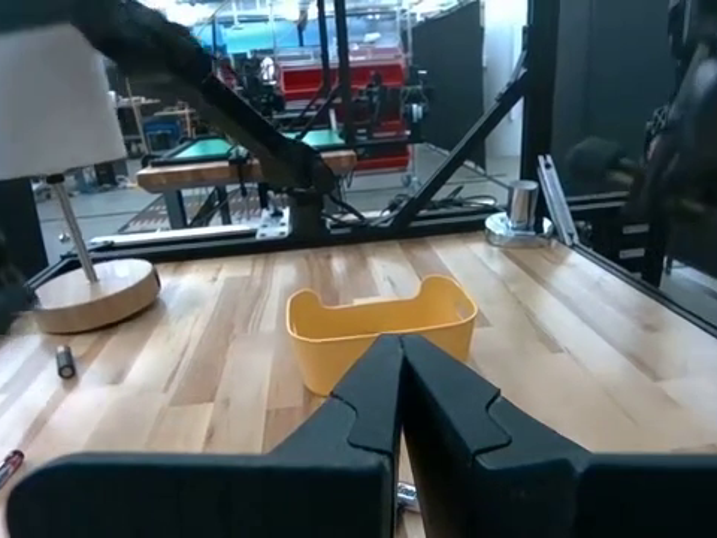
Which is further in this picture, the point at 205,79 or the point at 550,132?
the point at 550,132

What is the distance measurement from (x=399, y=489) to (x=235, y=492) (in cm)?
28.9

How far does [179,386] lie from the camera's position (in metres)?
0.43

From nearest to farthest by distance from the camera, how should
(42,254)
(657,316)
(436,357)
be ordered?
(436,357) → (657,316) → (42,254)

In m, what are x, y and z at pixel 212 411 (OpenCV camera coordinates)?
(-0.118, 0.115, 0.389)

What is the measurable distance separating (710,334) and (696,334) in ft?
0.04

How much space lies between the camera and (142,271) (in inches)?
23.72

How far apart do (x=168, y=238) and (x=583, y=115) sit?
182.3 centimetres

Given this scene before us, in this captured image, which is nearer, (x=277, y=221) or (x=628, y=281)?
(x=628, y=281)

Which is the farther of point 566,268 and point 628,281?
point 566,268

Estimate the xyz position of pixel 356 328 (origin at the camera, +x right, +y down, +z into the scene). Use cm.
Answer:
(-0.2, 5.6, 46.4)

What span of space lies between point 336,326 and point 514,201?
1.197 feet

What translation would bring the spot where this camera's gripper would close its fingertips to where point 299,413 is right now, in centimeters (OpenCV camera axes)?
(-5.7, 9.4, 27.2)

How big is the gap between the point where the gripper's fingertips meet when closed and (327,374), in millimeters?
284

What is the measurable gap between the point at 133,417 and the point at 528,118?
62.5 centimetres

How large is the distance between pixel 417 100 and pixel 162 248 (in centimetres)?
116.8

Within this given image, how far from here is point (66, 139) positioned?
48.7cm

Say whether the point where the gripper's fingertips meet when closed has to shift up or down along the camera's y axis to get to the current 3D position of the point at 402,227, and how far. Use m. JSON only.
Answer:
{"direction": "up", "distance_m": 0.084}

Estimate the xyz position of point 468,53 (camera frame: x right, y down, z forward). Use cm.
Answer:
(82.0, -161.3, 360.7)

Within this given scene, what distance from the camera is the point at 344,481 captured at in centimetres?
3.4

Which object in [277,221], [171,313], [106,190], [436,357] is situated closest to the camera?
[436,357]

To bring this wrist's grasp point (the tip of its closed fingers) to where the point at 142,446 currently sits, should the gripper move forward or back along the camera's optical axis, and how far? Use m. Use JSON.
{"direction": "forward", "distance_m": 0.248}

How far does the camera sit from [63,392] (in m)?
0.43

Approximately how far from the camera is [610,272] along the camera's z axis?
58.4 centimetres

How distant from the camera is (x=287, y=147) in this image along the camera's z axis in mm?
653

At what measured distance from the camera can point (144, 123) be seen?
276.7 cm

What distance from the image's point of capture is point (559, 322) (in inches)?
18.97
